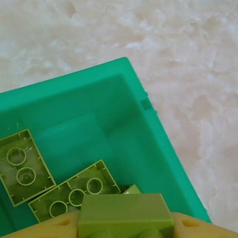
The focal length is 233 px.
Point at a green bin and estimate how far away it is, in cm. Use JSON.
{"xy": [170, 164], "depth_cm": 14.9}
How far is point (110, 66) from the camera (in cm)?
14.8
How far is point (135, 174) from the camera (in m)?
0.191
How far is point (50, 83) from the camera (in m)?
0.131
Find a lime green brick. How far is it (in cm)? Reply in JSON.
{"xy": [125, 215], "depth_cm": 7.7}
